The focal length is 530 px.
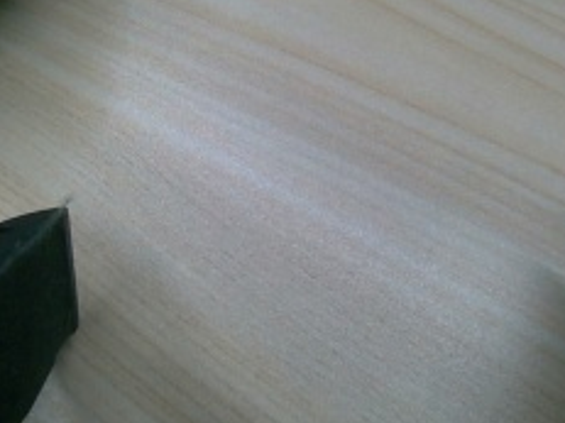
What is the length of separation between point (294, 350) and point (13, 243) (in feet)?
0.17

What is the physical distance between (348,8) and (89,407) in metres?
0.10

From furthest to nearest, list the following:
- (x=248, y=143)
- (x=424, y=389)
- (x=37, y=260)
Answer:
(x=248, y=143) → (x=424, y=389) → (x=37, y=260)

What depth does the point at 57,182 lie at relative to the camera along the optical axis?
0.359 feet

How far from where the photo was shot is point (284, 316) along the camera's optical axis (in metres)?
0.10

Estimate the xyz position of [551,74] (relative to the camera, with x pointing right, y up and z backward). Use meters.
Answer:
(0.062, 0.032, -0.122)

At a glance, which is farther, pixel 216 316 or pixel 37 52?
pixel 37 52

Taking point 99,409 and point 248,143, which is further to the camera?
point 248,143

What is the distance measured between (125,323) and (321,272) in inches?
1.47

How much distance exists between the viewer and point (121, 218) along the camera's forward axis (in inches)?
4.17

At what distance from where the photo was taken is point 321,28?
12.7cm

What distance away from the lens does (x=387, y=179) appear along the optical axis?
11.0 cm

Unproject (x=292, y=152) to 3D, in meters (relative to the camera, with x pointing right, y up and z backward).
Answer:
(0.002, 0.013, -0.113)

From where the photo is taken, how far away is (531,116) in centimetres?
11.7

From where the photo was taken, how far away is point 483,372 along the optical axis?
3.72 inches

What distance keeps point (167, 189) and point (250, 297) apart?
2.8 centimetres

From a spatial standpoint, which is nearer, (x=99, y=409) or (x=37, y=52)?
(x=99, y=409)

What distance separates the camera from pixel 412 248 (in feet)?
0.34

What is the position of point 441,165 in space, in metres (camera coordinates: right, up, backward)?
(0.033, 0.010, -0.112)

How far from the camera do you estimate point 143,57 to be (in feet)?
0.40

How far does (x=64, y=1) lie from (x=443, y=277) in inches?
4.37

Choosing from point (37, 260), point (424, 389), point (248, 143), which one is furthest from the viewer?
point (248, 143)

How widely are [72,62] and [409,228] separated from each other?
0.280 ft
